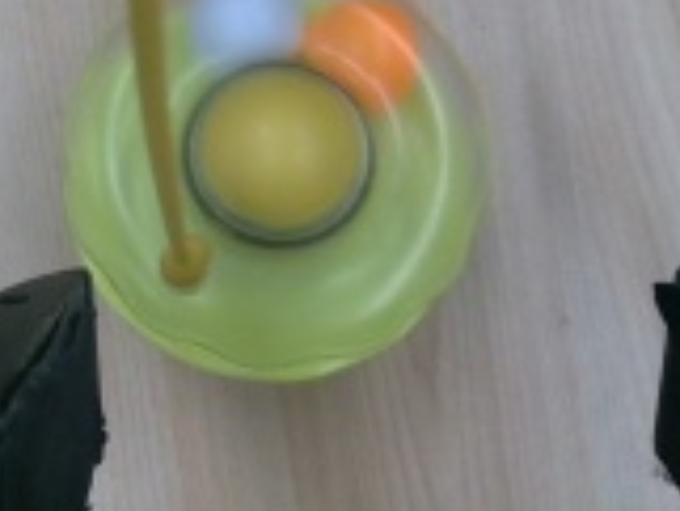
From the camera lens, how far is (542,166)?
24.4cm

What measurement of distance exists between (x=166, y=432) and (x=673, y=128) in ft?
0.51

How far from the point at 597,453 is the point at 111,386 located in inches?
4.94

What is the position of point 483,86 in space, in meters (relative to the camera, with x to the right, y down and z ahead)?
(0.037, -0.044, 0.243)

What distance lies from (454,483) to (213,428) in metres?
0.06

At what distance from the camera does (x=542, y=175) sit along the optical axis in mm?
244

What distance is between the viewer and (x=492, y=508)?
235 millimetres

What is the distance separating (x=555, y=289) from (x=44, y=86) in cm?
14.0

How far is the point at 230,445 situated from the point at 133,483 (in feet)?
0.08

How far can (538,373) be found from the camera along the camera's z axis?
24.0 centimetres

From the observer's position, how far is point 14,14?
0.742ft

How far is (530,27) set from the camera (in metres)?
0.25

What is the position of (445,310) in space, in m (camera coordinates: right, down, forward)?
(0.027, 0.014, 0.237)

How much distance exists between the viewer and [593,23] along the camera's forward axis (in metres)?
0.25

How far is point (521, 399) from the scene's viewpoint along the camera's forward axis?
0.783 feet

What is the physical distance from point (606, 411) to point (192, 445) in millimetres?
107

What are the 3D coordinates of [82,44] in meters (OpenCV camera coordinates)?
(-0.065, -0.053, 0.228)

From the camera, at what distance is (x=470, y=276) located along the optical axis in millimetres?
239
